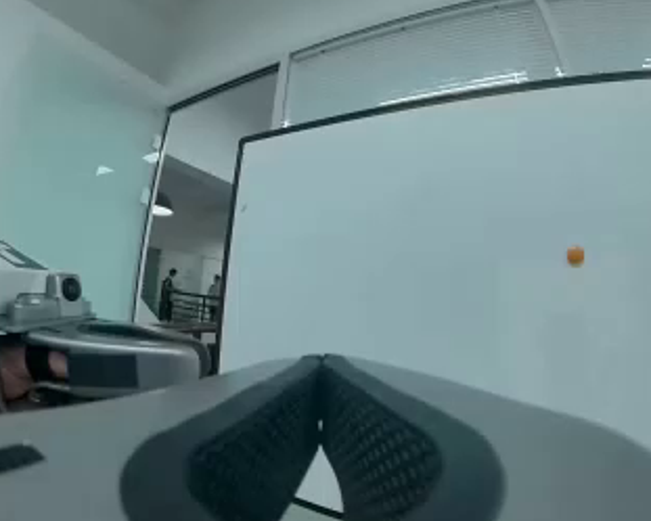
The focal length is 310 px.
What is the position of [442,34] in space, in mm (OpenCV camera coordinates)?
(474, -869, 998)

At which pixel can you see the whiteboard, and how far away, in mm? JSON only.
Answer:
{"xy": [442, 293], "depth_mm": 572}

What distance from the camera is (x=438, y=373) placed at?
0.557m

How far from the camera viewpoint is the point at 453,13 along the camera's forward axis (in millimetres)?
963

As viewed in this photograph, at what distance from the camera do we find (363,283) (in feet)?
2.113

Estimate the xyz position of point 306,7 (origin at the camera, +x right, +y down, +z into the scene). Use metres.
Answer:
(-0.093, -1.276, 1.281)

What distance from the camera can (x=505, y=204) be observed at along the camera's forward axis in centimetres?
53.2

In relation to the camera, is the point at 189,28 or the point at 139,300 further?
the point at 189,28

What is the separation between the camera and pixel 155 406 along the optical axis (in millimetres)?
69

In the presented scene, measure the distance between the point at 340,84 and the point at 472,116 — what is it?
2.631 ft

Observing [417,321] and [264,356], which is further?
[264,356]

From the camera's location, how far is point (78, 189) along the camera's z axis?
132.8 cm

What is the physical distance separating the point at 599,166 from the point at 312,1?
5.001 feet

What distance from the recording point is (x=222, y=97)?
154.6 cm

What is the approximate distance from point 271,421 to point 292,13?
5.946ft

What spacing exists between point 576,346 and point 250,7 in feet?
7.045

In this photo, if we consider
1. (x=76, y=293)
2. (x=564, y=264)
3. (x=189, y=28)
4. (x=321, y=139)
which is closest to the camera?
(x=76, y=293)

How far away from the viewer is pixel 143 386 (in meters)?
0.164
